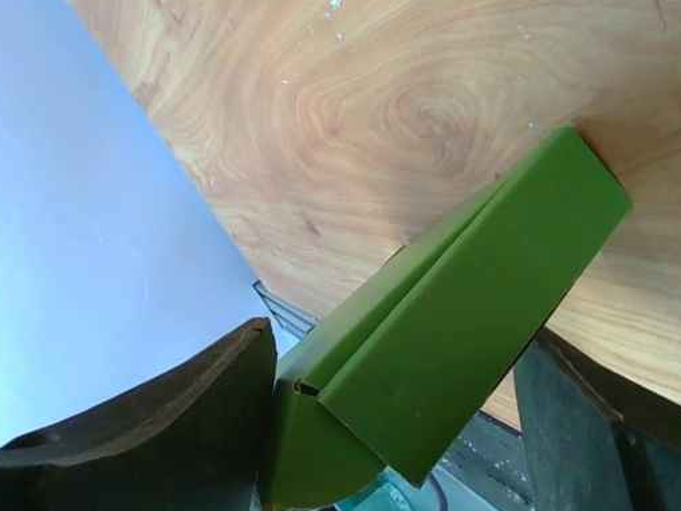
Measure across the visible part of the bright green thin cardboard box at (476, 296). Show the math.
Real size ≈ 10.1 cm
Edge pixels: (266, 507), (604, 168)
Size in the image = √((604 − 266)² + (507 − 168)²) = 479 px
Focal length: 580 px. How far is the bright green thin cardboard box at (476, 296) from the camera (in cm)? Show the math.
Depth = focal length × real size / size in the image = 580 × 10.1 / 479 = 12.2 cm
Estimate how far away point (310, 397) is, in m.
0.114
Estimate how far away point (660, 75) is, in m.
0.105
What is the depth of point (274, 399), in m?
0.126
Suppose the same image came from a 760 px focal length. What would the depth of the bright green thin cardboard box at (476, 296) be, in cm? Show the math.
Depth = focal length × real size / size in the image = 760 × 10.1 / 479 = 16.0 cm
